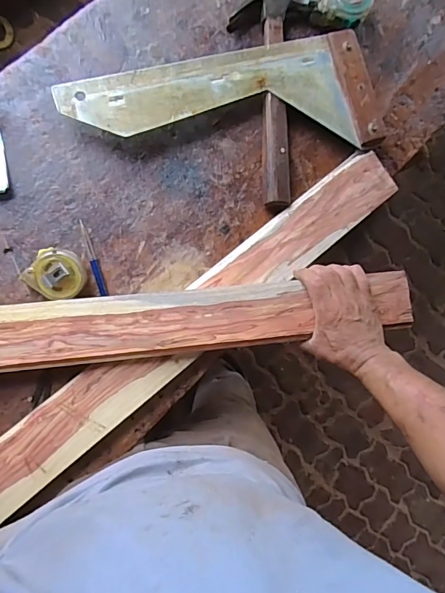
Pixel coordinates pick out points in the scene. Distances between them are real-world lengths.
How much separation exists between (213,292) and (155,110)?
25.0 centimetres

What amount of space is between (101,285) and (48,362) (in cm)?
12.0

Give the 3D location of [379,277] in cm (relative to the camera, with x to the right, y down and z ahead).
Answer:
(21.9, -2.6, 60.2)

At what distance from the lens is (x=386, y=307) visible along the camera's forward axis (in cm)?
59.4

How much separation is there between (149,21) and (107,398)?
0.52m

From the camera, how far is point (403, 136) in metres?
0.67

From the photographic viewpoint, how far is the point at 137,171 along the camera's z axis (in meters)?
0.59

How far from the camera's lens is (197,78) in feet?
1.90

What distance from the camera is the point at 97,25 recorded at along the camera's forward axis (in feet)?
1.95

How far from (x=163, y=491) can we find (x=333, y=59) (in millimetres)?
602

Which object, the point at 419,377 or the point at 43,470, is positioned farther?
the point at 43,470

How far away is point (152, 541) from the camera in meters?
0.30

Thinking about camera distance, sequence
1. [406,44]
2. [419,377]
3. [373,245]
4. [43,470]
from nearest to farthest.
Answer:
[419,377], [43,470], [406,44], [373,245]

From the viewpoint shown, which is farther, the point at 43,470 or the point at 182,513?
the point at 43,470

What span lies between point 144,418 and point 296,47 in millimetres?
560

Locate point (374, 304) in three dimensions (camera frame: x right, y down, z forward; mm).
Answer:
(208, 11, 588)

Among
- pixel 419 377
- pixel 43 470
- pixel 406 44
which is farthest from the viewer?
pixel 406 44

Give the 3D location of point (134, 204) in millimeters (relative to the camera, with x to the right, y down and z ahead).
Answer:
(-120, -126, 591)

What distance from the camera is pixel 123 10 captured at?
60.2cm

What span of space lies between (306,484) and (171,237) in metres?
1.07

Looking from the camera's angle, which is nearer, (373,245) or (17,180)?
(17,180)

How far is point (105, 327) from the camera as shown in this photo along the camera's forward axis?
20.95 inches

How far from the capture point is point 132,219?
0.59 metres
